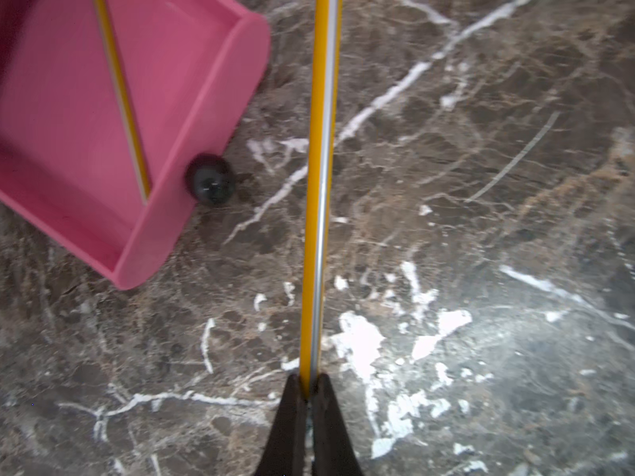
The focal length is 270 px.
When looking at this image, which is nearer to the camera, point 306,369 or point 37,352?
point 306,369

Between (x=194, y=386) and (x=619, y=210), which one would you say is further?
(x=194, y=386)

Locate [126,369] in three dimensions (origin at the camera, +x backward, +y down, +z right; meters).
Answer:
(-0.221, 0.104, -0.163)

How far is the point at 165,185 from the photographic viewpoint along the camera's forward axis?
5.89 inches

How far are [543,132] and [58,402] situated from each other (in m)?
0.427

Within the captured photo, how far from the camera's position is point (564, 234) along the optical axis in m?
0.166

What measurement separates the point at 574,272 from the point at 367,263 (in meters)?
0.124

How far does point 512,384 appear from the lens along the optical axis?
0.588ft

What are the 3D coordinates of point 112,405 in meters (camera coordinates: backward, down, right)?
(-0.227, 0.138, -0.180)

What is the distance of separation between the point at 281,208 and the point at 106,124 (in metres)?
0.137

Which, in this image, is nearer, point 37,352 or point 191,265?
point 191,265

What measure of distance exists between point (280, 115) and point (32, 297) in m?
0.264

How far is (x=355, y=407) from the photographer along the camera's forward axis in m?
0.196

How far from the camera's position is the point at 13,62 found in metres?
0.183

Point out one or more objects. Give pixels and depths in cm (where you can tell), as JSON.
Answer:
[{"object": "open bottom drawer", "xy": [59, 123], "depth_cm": 18.8}, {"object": "yellow pencil", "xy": [320, 185]}]

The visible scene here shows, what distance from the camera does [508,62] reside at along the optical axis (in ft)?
0.526

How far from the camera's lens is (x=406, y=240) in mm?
179

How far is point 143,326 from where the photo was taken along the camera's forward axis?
8.43 inches
